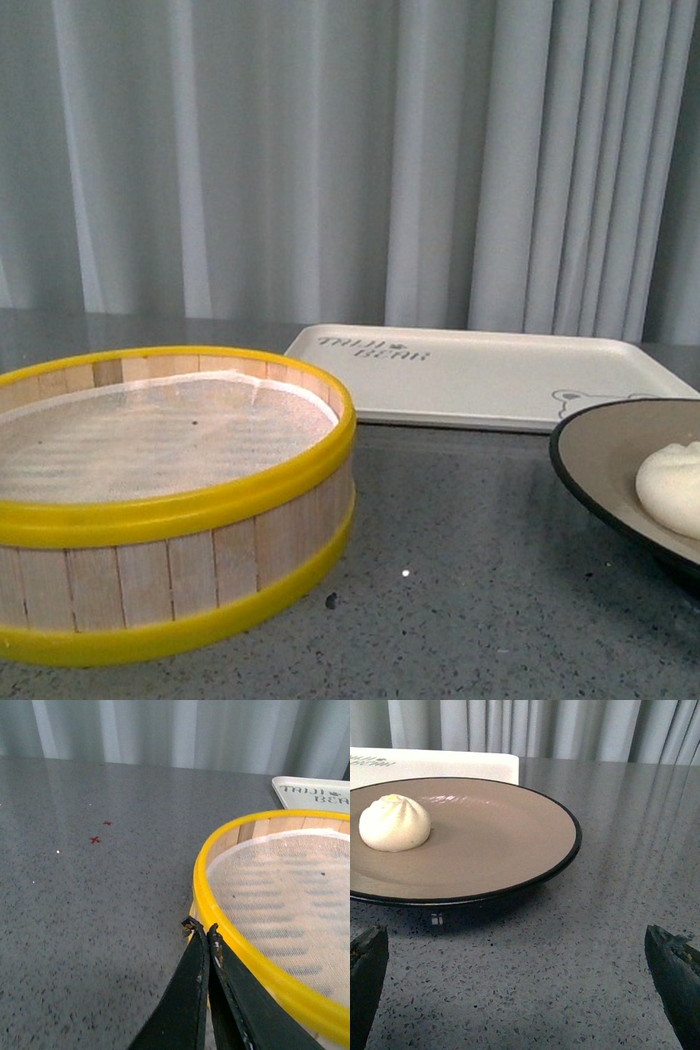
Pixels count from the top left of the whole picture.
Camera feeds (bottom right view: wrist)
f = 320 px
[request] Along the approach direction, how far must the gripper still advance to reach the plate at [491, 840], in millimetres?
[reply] Estimated 177 mm.
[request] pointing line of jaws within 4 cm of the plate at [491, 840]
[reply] no
